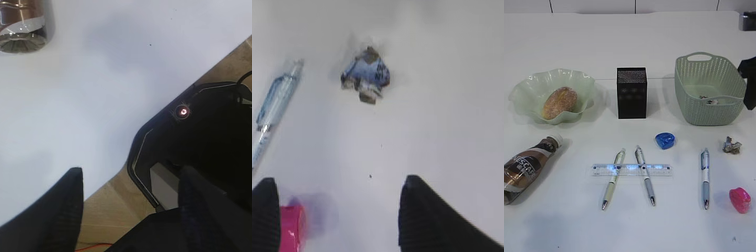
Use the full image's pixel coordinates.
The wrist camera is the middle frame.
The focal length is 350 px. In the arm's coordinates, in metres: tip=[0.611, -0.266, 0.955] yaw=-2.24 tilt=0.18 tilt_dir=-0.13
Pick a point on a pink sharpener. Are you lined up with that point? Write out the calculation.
Pink sharpener: at (290, 232)
Spot straight below the gripper: (351, 91)
Offset right in the picture: about -0.043 m
Offset up in the picture: about -0.102 m
Picture right, in the arm's axes = (cos(yaw), sin(yaw)) = (cos(-2.24), sin(-2.24)) = (-0.620, -0.784)
Picture up, in the arm's axes = (-sin(yaw), cos(yaw)) = (0.784, -0.620)
Move = offset right * picture right + offset up * picture up = -0.043 * (-0.620, -0.784) + (-0.102) * (0.784, -0.620) = (-0.053, 0.097) m
Target = tip + move = (0.611, -0.266) + (-0.053, 0.097) = (0.558, -0.169) m
Distance to move = sqrt((-0.053)^2 + 0.097^2) = 0.111 m
Lined up (within 0.02 m)? 0.111 >= 0.02, so no
